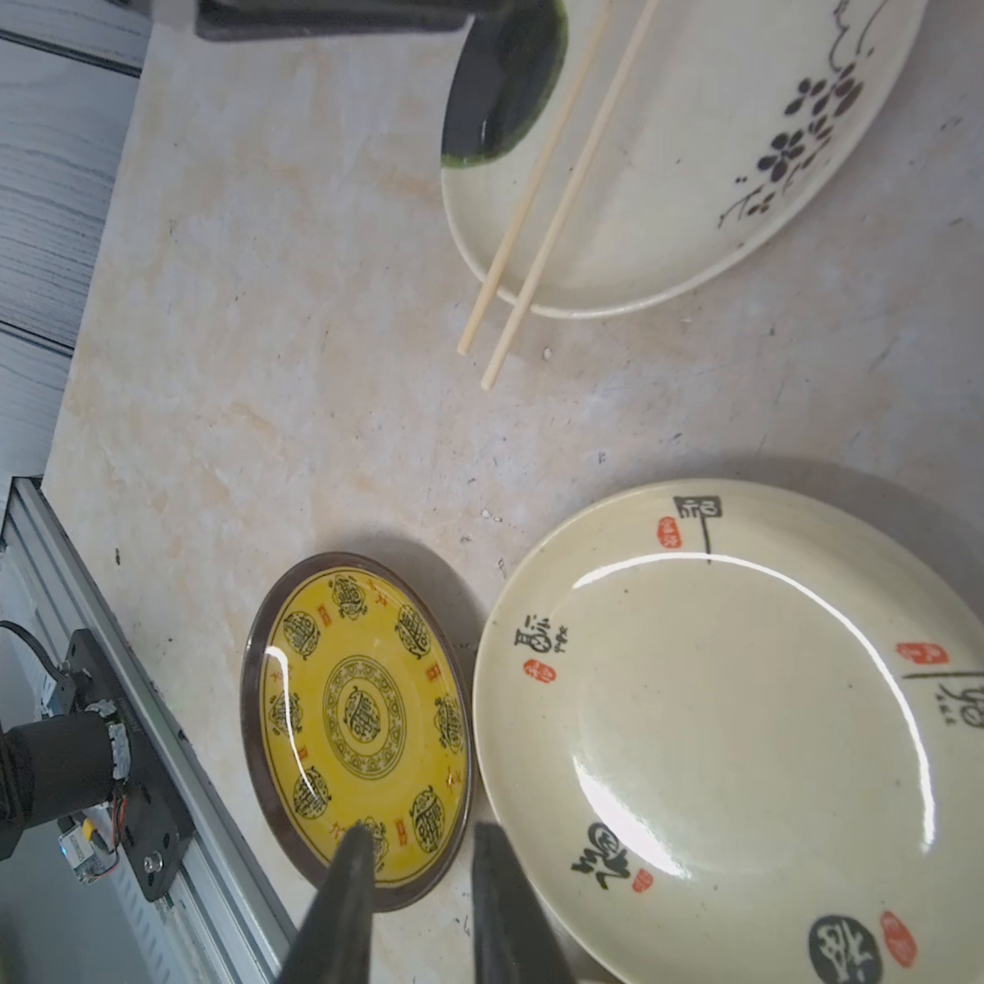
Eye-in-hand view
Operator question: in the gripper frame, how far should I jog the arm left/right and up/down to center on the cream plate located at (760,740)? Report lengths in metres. 0.101 metres to the right / 0.043 metres down
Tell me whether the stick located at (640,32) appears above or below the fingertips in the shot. Above
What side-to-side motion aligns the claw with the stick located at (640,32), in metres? 0.073 metres to the right
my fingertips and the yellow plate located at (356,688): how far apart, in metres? About 0.180 metres
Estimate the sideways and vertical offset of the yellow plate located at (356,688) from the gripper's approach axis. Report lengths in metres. 0.036 metres to the left / 0.100 metres down
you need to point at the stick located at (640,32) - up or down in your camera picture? Up
